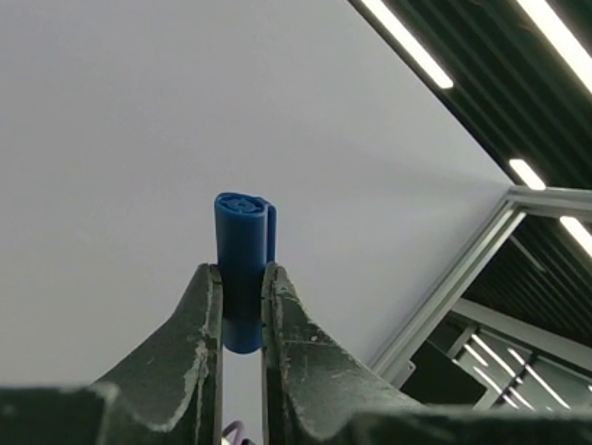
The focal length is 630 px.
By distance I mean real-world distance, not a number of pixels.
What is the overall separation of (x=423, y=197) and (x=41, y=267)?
0.54 m

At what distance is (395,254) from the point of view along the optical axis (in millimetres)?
927

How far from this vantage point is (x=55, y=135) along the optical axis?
0.75 meters

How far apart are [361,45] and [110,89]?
13.77 inches

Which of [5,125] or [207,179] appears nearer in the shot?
[5,125]

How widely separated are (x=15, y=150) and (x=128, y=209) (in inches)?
6.18

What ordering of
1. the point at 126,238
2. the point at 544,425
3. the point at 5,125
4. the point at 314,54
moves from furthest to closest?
the point at 314,54
the point at 126,238
the point at 5,125
the point at 544,425

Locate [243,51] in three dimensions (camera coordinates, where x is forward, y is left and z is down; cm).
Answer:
(82.0, 7.1, -22.7)

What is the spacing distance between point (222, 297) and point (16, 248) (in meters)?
0.70

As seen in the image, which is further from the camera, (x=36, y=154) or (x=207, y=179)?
(x=207, y=179)

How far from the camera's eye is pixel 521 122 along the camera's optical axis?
3149 millimetres

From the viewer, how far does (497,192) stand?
974mm

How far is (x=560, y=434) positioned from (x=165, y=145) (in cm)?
79.5

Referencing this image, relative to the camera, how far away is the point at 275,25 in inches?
32.69

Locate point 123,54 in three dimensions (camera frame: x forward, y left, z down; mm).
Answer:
(770, 220, -213)

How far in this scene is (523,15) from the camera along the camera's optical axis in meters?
2.50

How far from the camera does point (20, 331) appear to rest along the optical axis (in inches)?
30.18

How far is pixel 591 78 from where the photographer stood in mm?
2487

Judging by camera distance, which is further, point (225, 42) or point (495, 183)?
point (495, 183)

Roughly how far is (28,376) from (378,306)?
489mm

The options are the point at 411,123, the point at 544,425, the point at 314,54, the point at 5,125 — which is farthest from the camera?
the point at 411,123

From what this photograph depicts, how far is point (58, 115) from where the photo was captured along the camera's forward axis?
75.2 centimetres

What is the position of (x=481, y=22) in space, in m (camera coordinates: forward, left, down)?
(2.721, -0.788, -0.861)
